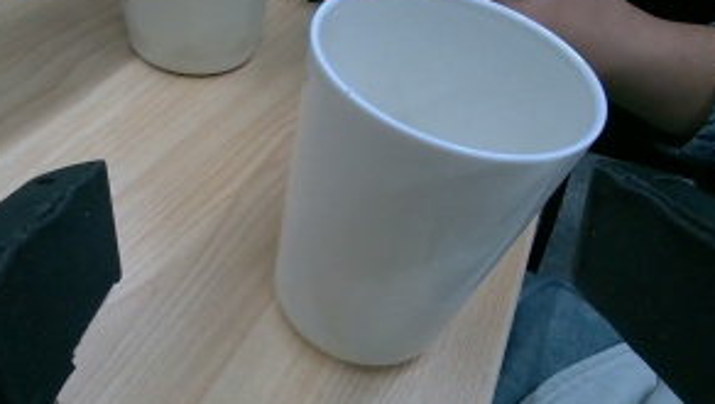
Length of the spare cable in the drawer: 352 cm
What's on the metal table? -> The table looks like wood, not metal; white cups are on it.
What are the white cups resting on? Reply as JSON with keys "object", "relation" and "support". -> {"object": "white cups", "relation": "on", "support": "wooden table"}
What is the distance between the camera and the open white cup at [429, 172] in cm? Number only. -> 11
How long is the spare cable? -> The spare cable is 352 cm long.
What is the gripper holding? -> The gripper isn't holding anything; its jaws are open.
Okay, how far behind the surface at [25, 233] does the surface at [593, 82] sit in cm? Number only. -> 6
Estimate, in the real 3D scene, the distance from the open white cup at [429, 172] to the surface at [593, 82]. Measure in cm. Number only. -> 5
